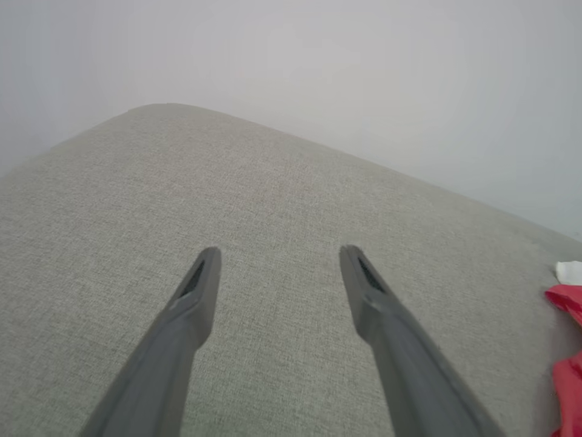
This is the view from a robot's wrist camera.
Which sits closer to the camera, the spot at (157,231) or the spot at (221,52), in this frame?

The spot at (157,231) sits closer.

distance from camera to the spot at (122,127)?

Its depth is about 37.0 centimeters.

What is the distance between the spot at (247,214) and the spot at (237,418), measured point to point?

Straight line: 16.1 centimeters.

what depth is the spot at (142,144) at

About 34.1 centimeters.

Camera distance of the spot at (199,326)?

That's 7.9 centimeters.

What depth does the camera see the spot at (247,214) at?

Roughly 27.7 centimeters.

